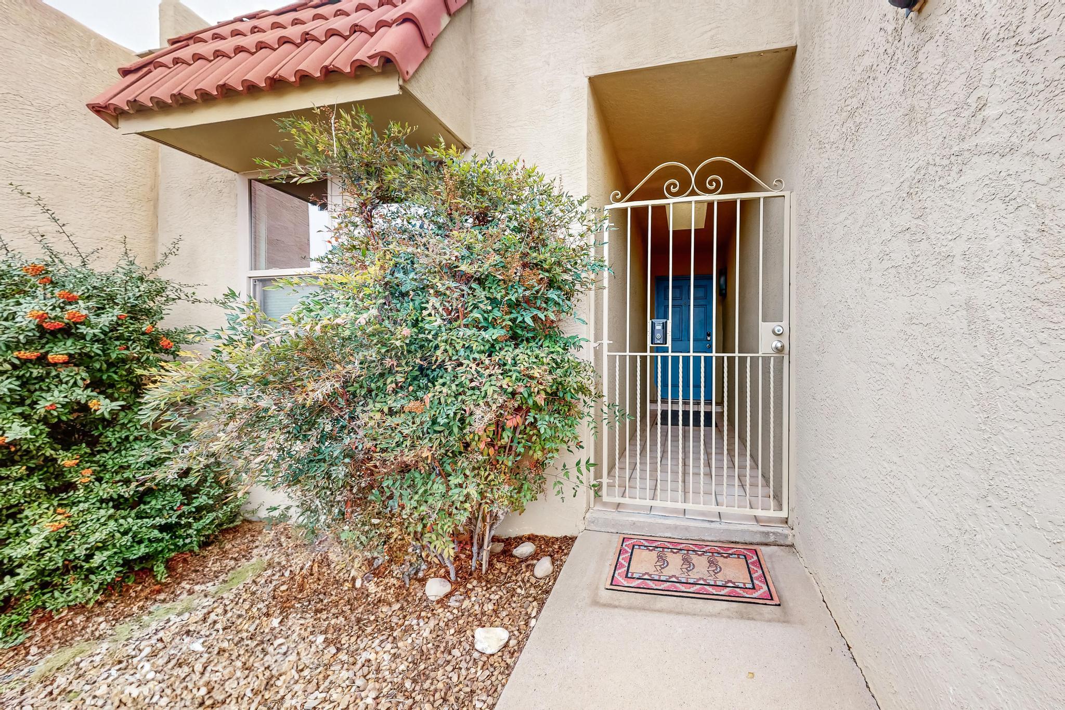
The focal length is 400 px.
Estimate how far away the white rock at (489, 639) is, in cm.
206.6
